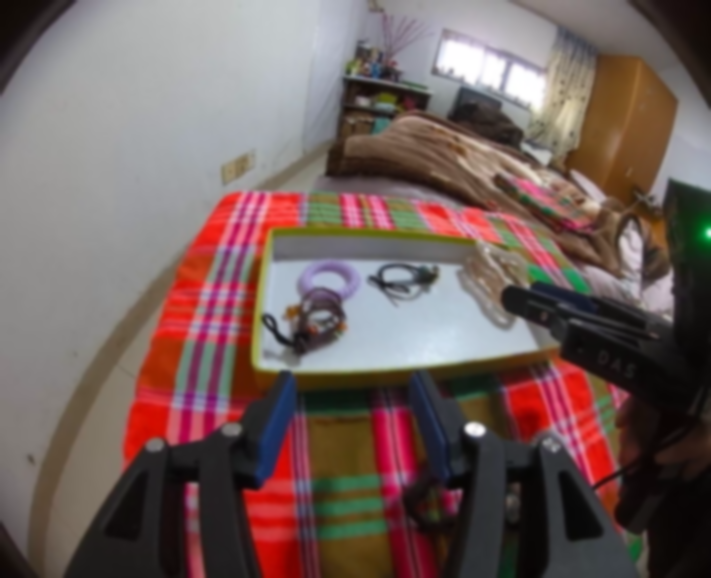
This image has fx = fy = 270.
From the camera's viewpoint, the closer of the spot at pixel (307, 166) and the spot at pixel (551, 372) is the spot at pixel (551, 372).
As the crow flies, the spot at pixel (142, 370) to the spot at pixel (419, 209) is 38 centimetres.
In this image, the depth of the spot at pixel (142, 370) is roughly 16 centimetres.
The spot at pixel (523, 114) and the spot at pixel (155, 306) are 305 centimetres apart.
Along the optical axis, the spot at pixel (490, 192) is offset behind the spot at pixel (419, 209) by 23 centimetres.
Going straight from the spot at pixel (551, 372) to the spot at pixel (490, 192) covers 55 centimetres.
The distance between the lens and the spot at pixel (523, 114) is 170 centimetres.
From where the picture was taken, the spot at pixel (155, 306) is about 78 centimetres away.
